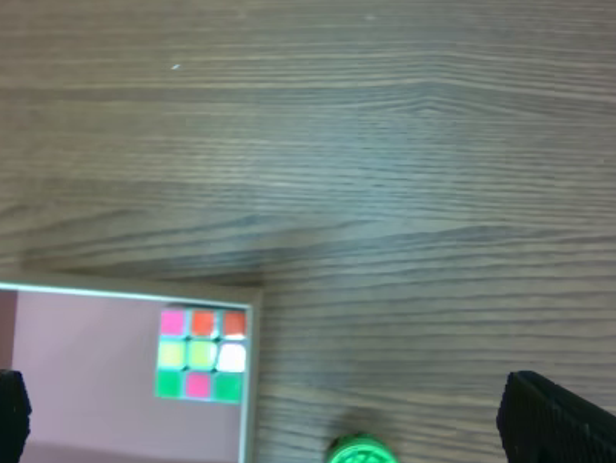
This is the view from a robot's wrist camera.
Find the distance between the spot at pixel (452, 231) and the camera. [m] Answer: I'd estimate 0.36 metres.
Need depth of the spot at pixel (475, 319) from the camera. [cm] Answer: Around 36 centimetres.
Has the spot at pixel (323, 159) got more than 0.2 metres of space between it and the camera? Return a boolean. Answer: true
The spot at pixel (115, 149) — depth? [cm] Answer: 36 centimetres, roughly.
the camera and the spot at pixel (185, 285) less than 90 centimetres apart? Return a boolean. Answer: true
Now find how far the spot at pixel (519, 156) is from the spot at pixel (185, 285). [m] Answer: Best guess: 0.26 metres.
